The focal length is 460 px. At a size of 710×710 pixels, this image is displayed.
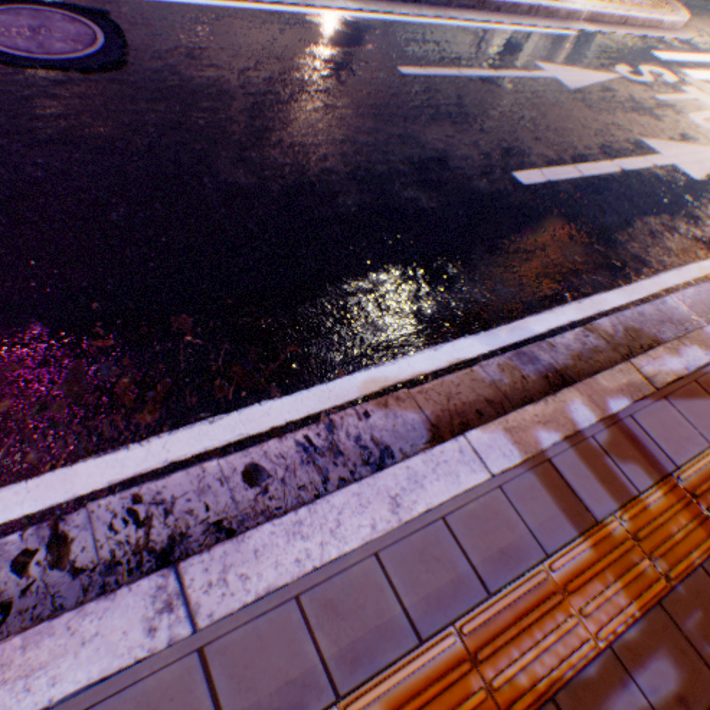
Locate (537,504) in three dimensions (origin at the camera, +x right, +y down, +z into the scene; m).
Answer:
(0.81, 0.67, 2.17)

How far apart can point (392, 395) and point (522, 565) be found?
978 mm

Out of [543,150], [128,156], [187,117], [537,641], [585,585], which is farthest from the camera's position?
[543,150]

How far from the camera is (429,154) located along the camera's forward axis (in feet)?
14.2

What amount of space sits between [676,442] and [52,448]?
122 inches

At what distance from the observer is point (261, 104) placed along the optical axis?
4.03 m

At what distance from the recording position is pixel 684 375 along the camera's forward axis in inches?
120

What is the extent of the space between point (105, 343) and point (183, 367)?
41cm

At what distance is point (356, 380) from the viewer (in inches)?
100

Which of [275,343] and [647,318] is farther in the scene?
[647,318]

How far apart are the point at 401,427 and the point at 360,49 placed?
16.5 ft

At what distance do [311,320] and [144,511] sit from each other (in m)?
1.35

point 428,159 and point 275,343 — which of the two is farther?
point 428,159

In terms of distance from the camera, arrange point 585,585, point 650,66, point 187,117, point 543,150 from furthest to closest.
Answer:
point 650,66 > point 543,150 > point 187,117 > point 585,585

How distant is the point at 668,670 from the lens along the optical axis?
6.27ft

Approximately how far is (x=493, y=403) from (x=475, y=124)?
11.9 feet

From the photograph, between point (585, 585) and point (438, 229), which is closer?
point (585, 585)

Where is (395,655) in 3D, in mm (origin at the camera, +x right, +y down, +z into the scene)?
(130, 1034, 1641)

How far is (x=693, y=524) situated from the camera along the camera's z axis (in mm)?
2347

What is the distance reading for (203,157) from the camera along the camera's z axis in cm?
334

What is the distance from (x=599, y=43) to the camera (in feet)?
27.9

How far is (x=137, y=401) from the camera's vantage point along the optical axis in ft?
6.89

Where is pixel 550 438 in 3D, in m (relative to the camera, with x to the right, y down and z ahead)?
(0.97, 0.41, 2.42)
